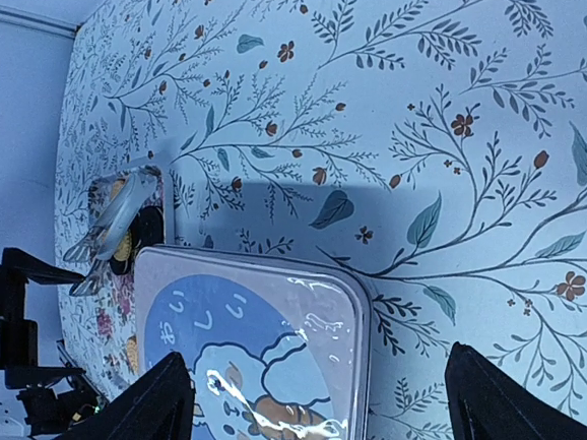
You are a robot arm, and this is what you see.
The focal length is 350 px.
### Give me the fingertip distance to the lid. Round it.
8 cm

